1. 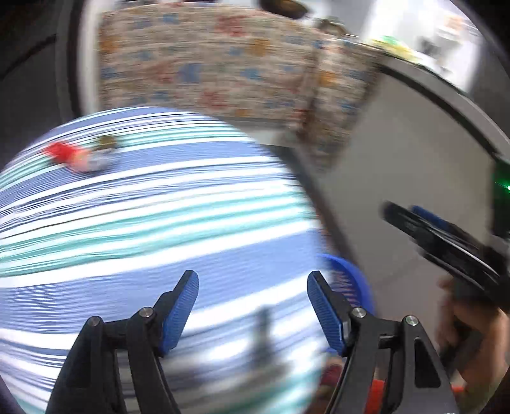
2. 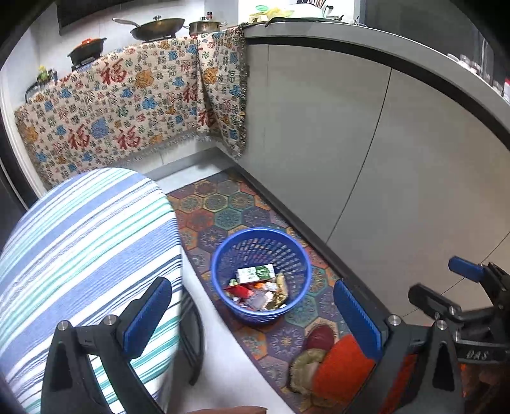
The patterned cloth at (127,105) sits 0.66 meters from the camera.
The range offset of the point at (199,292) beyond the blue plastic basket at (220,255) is 0.17 meters.
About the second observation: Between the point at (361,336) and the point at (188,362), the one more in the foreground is the point at (361,336).
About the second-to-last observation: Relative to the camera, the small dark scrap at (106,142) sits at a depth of 0.21 meters.
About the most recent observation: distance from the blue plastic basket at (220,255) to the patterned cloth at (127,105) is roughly 0.81 meters
